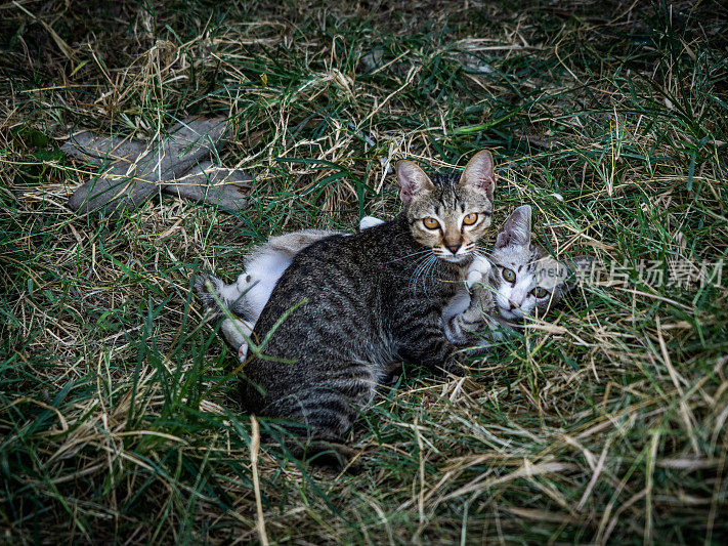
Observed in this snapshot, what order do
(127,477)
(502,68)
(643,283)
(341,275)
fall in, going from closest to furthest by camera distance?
(127,477)
(643,283)
(341,275)
(502,68)

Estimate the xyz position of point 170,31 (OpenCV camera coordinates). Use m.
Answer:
(-1.54, -1.92, 4.40)

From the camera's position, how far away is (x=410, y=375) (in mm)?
3124

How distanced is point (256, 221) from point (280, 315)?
1.18 m

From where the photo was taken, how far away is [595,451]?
2.02m

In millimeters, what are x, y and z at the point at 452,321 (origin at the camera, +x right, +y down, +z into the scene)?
(503, 275, 3197)

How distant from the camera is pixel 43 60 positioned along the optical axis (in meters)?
4.33

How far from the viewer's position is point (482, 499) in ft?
6.83

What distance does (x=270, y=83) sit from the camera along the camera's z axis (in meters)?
4.16

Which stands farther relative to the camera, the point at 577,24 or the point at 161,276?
the point at 577,24

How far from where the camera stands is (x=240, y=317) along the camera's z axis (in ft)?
10.9

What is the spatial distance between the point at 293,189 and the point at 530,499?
8.34 ft

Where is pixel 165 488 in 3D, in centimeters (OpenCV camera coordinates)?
(-76, 83, 212)

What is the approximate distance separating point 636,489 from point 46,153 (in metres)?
3.95

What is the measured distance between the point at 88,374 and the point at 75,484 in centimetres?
65

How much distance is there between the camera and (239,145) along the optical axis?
4000 mm

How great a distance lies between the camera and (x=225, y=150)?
4103 millimetres

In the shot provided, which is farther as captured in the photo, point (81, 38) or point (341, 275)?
point (81, 38)

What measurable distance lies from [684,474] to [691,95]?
2.60m

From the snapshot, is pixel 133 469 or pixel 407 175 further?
pixel 407 175

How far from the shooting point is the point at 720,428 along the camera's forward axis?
1.80 m

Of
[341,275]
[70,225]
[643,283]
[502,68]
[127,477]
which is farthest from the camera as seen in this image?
[502,68]

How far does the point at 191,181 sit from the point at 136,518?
2443mm
